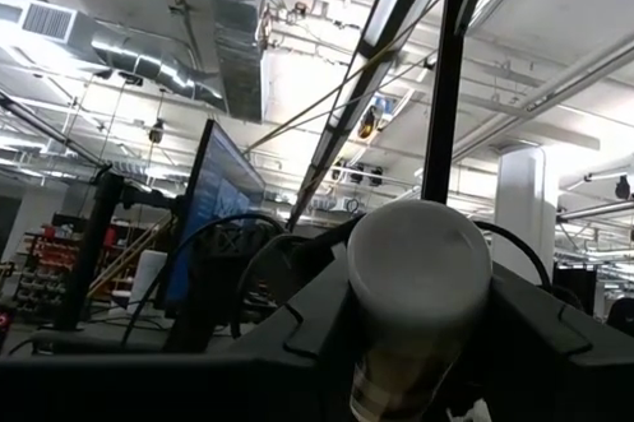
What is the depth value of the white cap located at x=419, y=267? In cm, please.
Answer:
The white cap located at x=419, y=267 sits 8.4 centimetres from the camera.
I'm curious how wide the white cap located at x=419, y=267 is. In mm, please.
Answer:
A gripper closing on the white cap located at x=419, y=267 needs an opening of about 29 millimetres.
